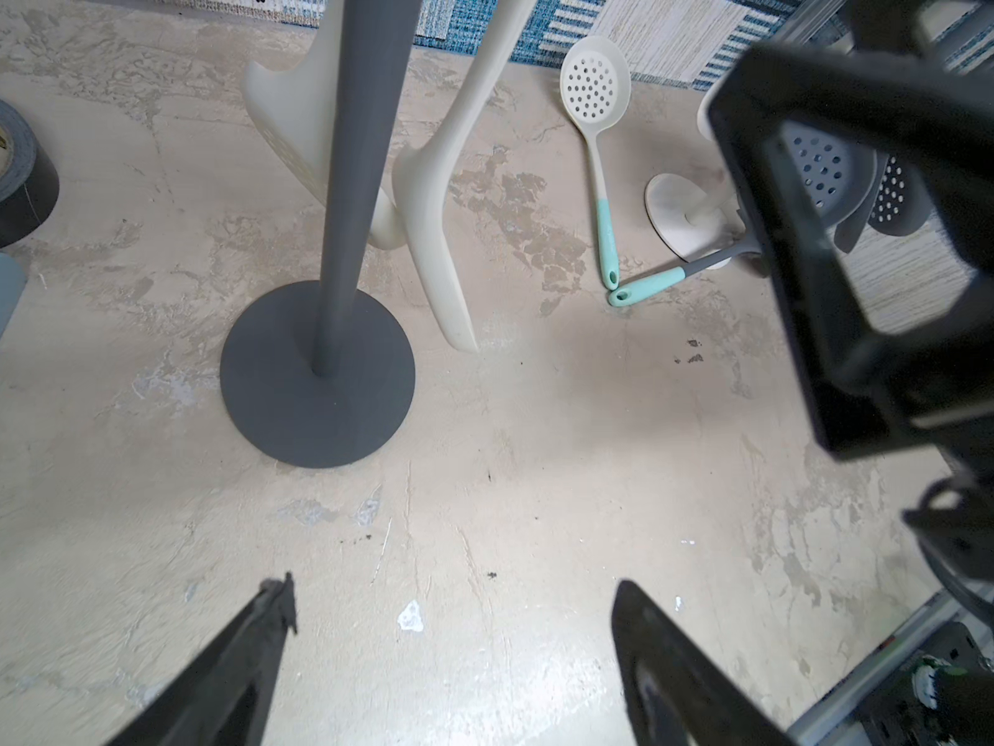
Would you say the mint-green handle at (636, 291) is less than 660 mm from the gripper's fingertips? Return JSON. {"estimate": true}
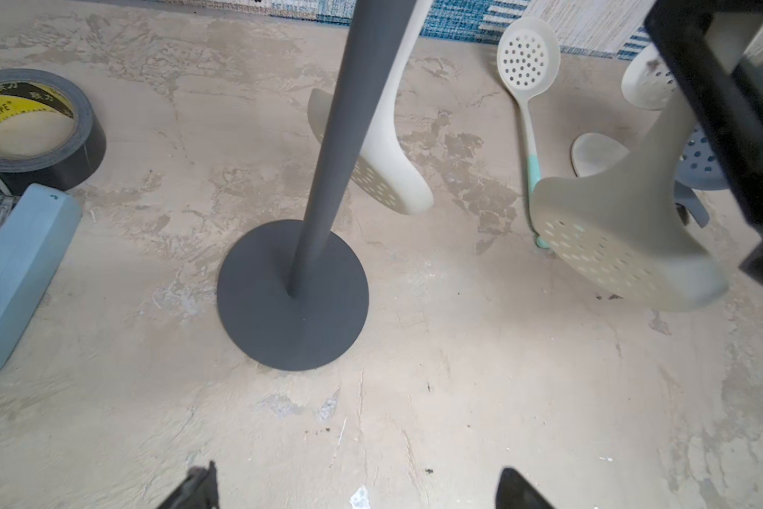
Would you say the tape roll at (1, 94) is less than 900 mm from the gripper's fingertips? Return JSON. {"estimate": true}
